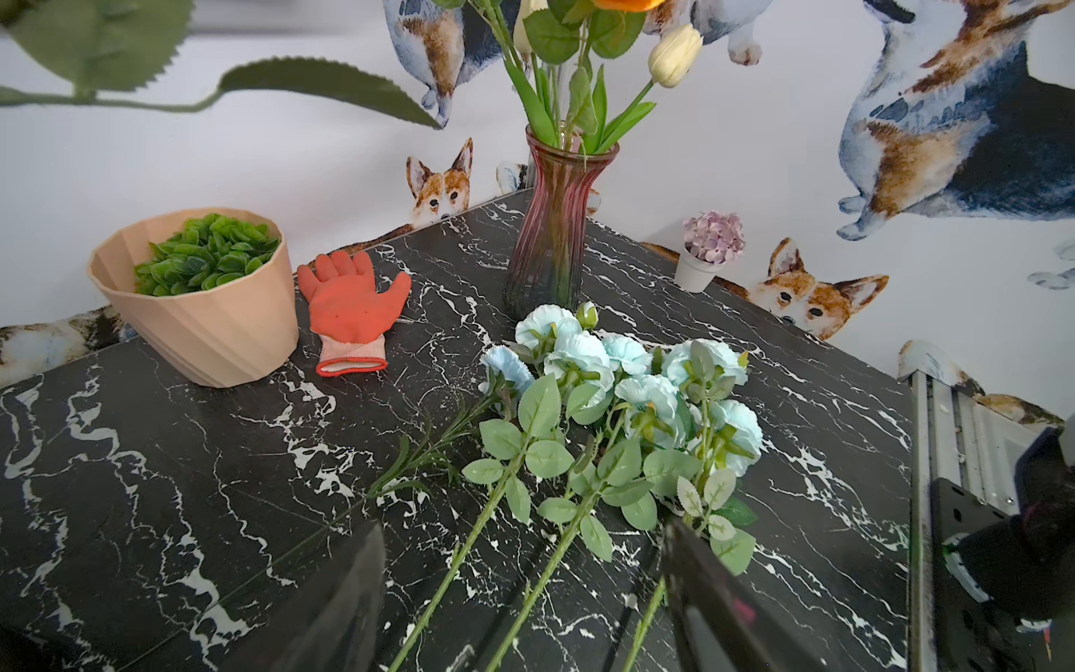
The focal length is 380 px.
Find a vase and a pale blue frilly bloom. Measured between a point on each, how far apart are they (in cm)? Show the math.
Vase: pixel (550, 248), depth: about 42.7 cm
Pale blue frilly bloom: pixel (546, 316), depth: about 42.5 cm
Difference in the image plane: about 7.2 cm
Depth difference = 42.7 - 42.5 = 0.2 cm
Distance = sqrt(difference in the image plane^2 + depth difference^2) = sqrt(7.2^2 + 0.2^2) = 7.2 cm
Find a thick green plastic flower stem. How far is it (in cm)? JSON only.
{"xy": [517, 460], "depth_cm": 30.6}
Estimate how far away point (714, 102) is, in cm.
58.1
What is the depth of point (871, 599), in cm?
32.2
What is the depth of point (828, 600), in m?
0.315
